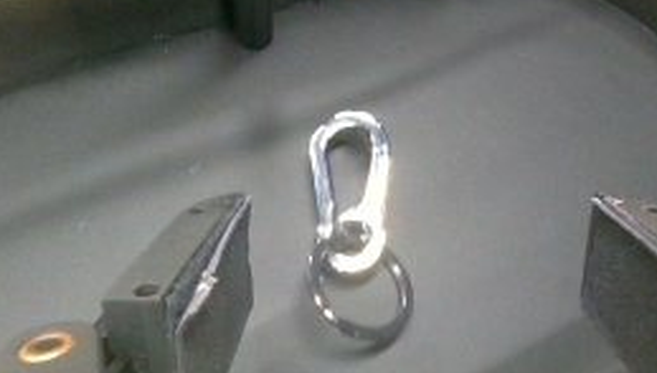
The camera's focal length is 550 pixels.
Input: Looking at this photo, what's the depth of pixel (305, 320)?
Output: 145 mm.
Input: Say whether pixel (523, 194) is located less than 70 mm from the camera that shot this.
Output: No.
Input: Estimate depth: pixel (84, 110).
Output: 169 mm.
